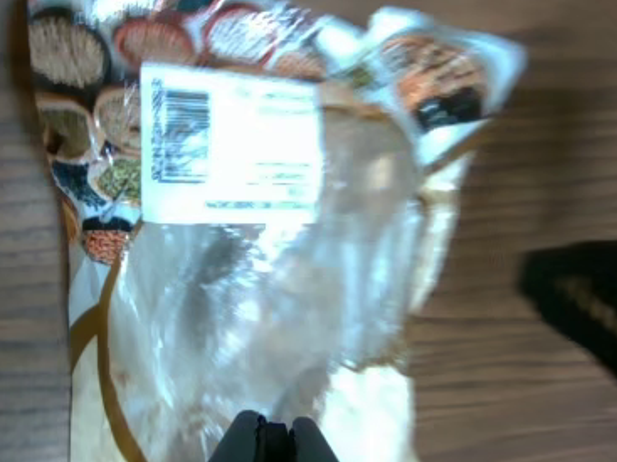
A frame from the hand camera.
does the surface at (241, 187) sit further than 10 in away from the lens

No.

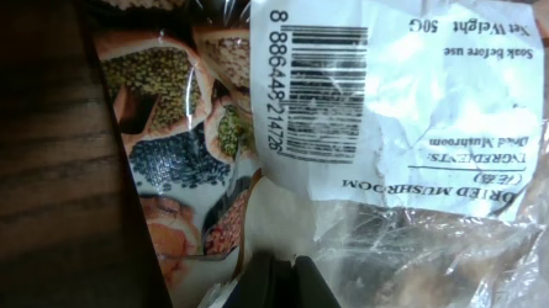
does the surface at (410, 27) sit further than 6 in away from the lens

No.

